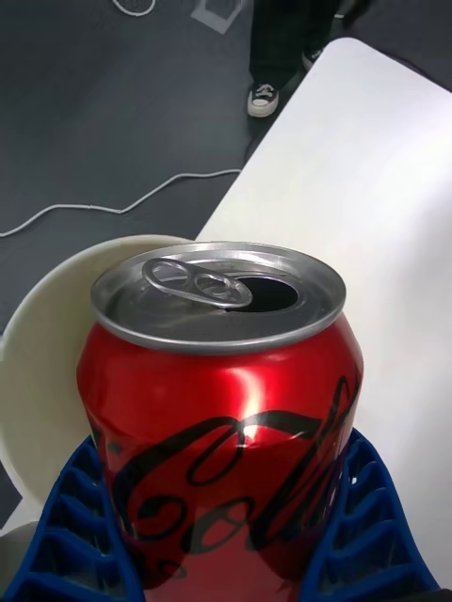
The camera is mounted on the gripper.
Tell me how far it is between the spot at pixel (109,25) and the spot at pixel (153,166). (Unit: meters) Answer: 0.61 metres.
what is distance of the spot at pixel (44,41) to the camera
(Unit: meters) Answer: 1.38 metres.
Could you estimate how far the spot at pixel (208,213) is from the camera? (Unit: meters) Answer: 1.31 metres.
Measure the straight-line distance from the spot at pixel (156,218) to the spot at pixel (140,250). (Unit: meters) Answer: 1.07 metres.
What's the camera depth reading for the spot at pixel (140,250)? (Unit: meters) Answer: 0.27 metres.
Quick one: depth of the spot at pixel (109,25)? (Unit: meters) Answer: 1.41 metres.
